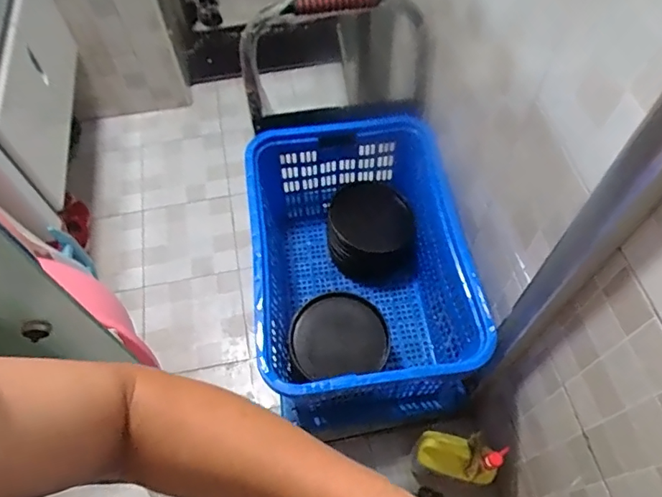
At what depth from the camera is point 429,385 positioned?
118.3 cm

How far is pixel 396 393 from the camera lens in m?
1.194

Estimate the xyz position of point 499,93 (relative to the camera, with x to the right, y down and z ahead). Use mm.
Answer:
(331, -304, 1005)

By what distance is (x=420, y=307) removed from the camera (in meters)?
1.306

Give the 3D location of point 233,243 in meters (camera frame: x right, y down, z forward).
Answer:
(-0.302, -0.017, 1.587)

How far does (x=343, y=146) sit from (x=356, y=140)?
36 mm

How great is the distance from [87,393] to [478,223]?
2.959 ft

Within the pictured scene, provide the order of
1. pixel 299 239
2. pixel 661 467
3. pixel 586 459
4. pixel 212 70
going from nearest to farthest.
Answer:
pixel 661 467
pixel 586 459
pixel 299 239
pixel 212 70

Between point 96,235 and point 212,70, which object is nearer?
point 96,235

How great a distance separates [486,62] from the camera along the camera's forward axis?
1.019 metres

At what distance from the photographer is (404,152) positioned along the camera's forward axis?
132.0 centimetres

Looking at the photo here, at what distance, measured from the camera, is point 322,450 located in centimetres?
37.1

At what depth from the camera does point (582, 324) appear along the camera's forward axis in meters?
0.772

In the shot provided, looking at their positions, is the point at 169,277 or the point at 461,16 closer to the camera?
the point at 461,16

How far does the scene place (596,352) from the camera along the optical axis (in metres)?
0.752

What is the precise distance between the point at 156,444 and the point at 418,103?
1028 millimetres

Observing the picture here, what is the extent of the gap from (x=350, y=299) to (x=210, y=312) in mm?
479

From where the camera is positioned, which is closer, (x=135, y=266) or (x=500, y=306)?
(x=500, y=306)

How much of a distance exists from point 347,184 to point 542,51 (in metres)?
0.636

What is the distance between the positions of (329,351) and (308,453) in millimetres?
810

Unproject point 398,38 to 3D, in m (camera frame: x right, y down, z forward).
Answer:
(0.189, -0.585, 1.424)

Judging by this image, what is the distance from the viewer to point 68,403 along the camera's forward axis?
0.351m

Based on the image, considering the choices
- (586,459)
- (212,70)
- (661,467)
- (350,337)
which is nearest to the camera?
(661,467)
